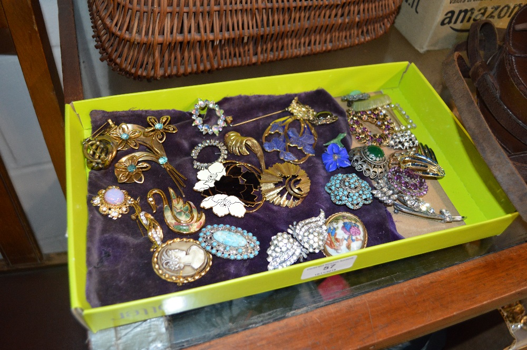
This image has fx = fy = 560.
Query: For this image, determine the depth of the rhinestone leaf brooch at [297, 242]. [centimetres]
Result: 45.9
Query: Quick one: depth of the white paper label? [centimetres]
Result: 43.1
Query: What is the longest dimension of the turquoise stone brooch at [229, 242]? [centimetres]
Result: 5.0
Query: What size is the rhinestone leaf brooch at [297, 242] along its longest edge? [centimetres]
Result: 6.0
